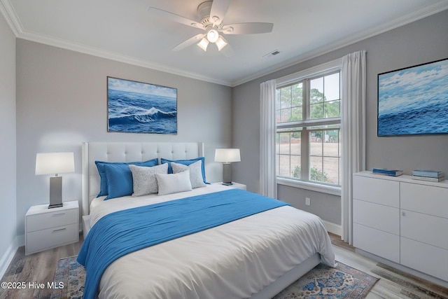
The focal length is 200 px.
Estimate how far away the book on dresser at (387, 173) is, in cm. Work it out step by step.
Endpoints: (372, 171), (402, 173)
Physical span: about 34.3 cm
Span in the image = sqrt((402 - 372)^2 + (173 - 171)^2) = 30 px
Depth = focal length * physical span / span in the image = 200 * 34.3 / 30 = 228.7 cm
